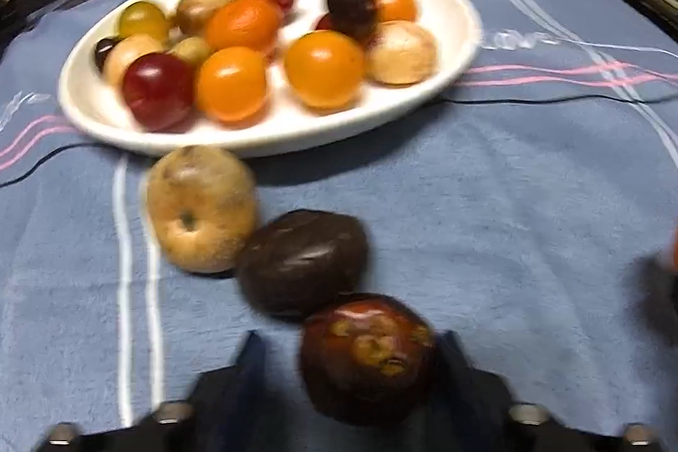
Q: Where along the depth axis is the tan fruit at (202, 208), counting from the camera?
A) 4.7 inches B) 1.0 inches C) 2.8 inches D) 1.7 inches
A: A
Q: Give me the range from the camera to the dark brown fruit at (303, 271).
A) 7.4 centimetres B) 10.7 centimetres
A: B
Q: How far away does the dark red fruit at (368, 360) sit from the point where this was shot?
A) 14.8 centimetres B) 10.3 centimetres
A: B
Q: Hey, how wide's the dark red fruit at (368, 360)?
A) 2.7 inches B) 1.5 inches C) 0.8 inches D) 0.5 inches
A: B
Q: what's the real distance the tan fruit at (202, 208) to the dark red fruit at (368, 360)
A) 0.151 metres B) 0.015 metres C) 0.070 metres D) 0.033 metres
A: C
